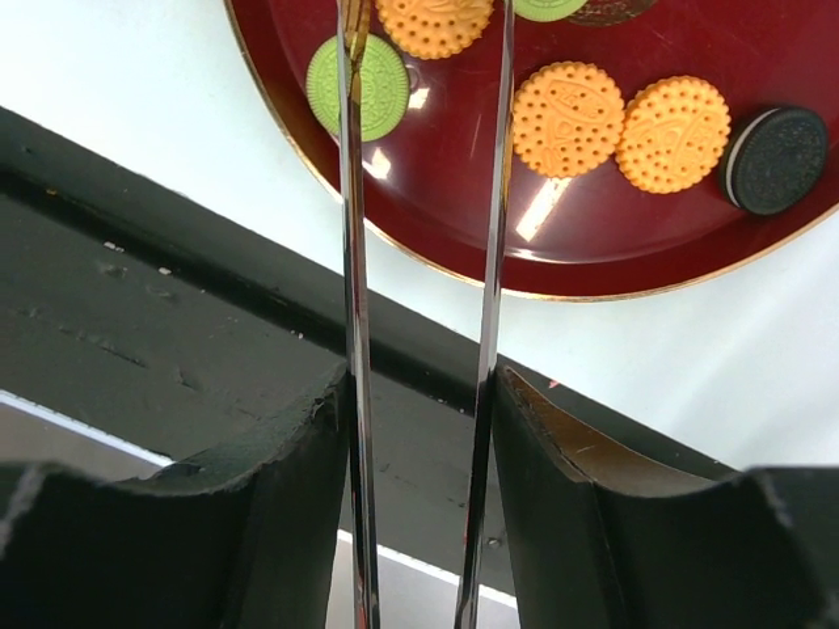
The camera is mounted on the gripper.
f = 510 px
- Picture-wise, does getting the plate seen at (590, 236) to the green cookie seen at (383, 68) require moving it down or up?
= up
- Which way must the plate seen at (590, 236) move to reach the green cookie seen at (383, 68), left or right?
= left
